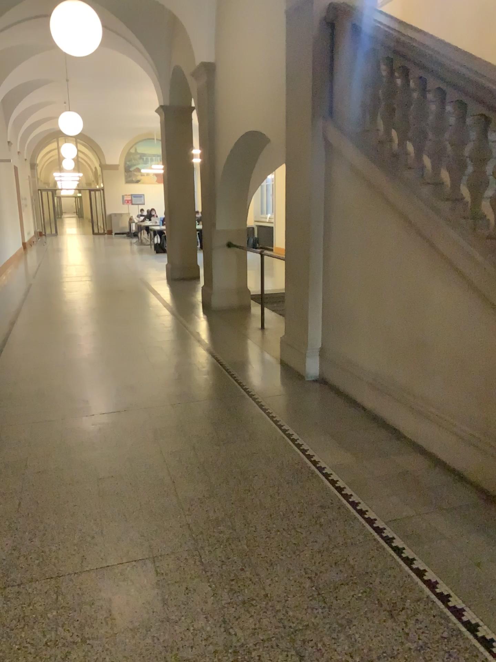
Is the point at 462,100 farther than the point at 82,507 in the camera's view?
Yes

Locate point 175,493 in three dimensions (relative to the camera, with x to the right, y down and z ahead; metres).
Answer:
(-0.38, 0.91, 2.92)

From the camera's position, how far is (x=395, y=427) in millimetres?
3660

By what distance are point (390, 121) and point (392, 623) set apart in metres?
2.97

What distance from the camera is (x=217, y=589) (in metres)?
2.19

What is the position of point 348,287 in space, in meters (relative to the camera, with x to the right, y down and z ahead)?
(0.78, -0.28, 4.20)

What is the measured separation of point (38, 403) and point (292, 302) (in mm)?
2269

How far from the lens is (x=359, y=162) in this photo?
3885 mm

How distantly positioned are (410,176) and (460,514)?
2.04 meters

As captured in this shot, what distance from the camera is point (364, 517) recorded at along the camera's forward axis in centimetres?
267

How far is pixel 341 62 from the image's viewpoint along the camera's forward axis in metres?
4.05

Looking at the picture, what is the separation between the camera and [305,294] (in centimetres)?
471

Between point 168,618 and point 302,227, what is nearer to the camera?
point 168,618

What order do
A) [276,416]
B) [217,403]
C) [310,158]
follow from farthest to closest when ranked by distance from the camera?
1. [310,158]
2. [217,403]
3. [276,416]

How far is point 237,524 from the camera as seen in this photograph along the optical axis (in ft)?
8.61

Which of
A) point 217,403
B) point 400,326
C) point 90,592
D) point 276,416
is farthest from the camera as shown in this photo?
point 217,403

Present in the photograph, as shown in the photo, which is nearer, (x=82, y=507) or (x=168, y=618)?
(x=168, y=618)

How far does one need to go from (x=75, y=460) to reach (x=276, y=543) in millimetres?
1448

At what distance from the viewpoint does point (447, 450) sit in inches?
124

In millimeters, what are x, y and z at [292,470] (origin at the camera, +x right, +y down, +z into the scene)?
(259, 845, 3152)

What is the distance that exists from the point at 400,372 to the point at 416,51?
77.0 inches

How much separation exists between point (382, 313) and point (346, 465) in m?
1.13

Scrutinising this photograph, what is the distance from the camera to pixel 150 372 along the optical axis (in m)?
4.91
